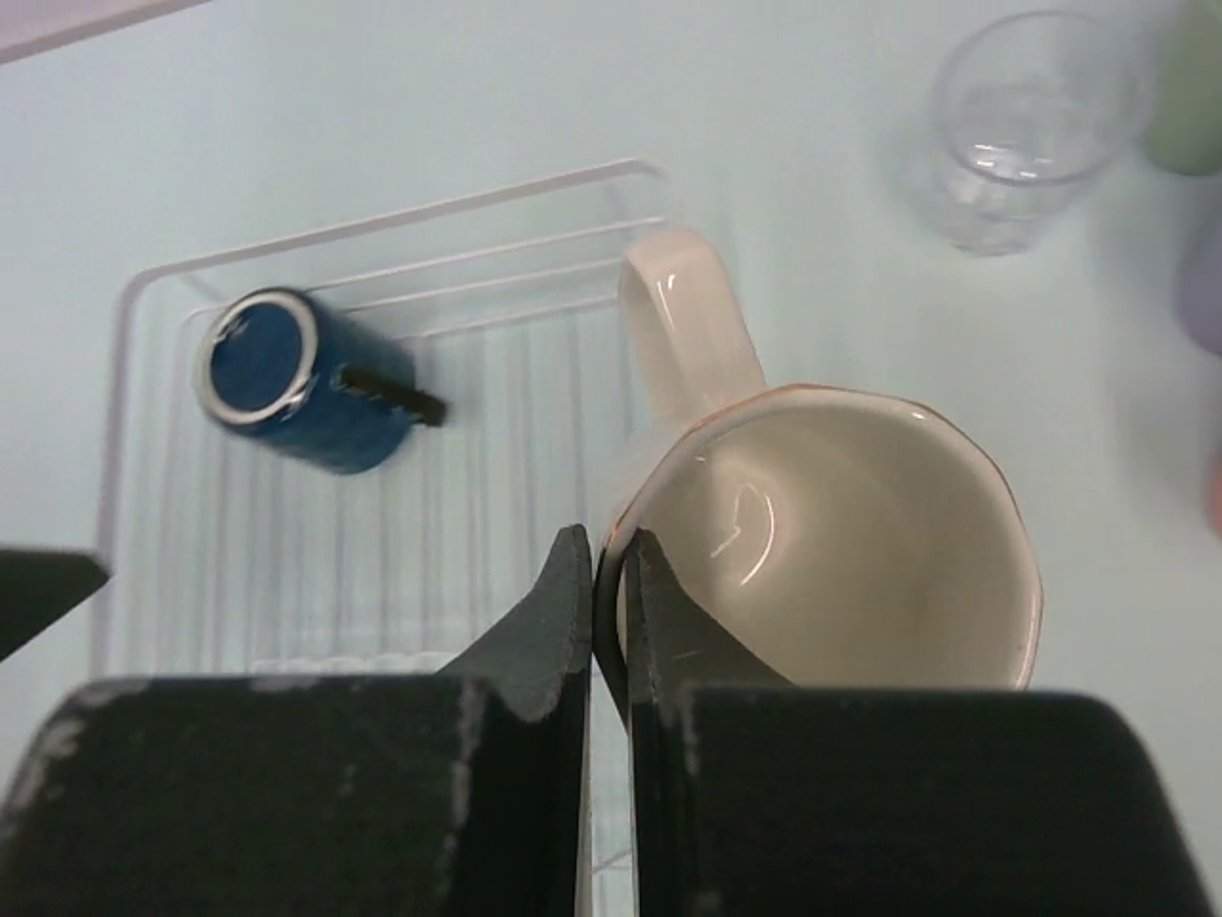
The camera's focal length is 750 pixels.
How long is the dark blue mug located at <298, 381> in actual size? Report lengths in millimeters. ~115 mm.
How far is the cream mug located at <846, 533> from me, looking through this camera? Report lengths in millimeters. ~172 mm.
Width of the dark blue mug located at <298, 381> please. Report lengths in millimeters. ~79 mm.
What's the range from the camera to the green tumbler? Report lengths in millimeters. ~338 mm.
